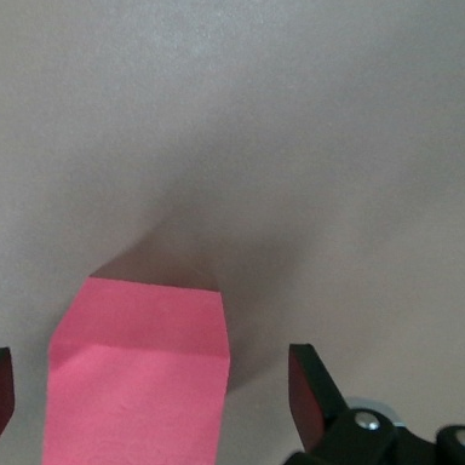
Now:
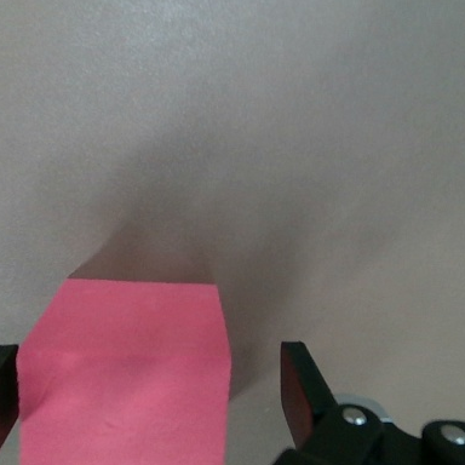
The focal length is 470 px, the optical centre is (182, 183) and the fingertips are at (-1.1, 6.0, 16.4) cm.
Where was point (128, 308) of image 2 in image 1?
[143, 307]
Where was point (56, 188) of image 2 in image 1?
[83, 194]
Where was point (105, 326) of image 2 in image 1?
[124, 322]
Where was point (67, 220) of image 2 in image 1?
[91, 225]
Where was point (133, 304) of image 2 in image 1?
[148, 304]
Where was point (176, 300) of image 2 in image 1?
[185, 302]
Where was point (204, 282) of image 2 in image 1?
[210, 288]
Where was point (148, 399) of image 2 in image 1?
[156, 387]
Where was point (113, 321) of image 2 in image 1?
[131, 318]
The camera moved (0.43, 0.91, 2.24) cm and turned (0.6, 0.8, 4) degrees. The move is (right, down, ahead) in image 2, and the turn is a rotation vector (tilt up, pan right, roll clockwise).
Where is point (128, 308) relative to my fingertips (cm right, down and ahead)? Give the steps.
Same point in image 1: (143, 307)
Lens distortion: small
Without the rotation = (143, 307) rotated by (-0.6, -0.8, -4) degrees = (145, 315)
Parallax in x = 145 - 128 = 17 px
Pixels from centre = 145 - 182 = -37 px
Depth = (focal length × move right - pixels from centre × move ahead) / parallax = (470 × 0.43 - (-37) × 2.24) / 17 = (202.1 - (-82.88)) / 17 = 284.98 / 17 = 16.8 cm
Right of the camera = (x - centre x) × depth / focal length = (128 - 182) × 16.8 / 470 = -1.9 cm
Down from the camera = (y - centre y) × depth / focal length = (308 - 183) × 16.8 / 470 = 4.5 cm
Offset = (right, down, depth) - fingertips = (-1.9, 4.5, 16.8) - (-1.1, 6.0, 16.4) = (-0.8, -1.5, 0.4) cm
Between the fingers? maybe
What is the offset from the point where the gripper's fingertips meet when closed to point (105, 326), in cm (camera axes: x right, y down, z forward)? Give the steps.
Same point in image 1: (124, 322)
Lens distortion: small
Without the rotation = (124, 322) rotated by (-0.6, -0.8, -4) degrees = (127, 332)
Parallax in x = 127 - 105 = 22 px
Pixels from centre = 127 - 182 = -55 px
Depth = (focal length × move right - pixels from centre × move ahead) / parallax = (470 × 0.43 - (-55) × 2.24) / 22 = (202.1 - (-123.2)) / 22 = 325.3 / 22 = 14.8 cm
Right of the camera = (x - centre x) × depth / focal length = (105 - 182) × 14.8 / 470 = -2.4 cm
Down from the camera = (y - centre y) × depth / focal length = (326 - 183) × 14.8 / 470 = 4.5 cm
Offset = (right, down, depth) - fingertips = (-2.4, 4.5, 14.8) - (-1.1, 6.0, 16.4) = (-1.3, -1.5, -1.6) cm
Between the fingers? maybe
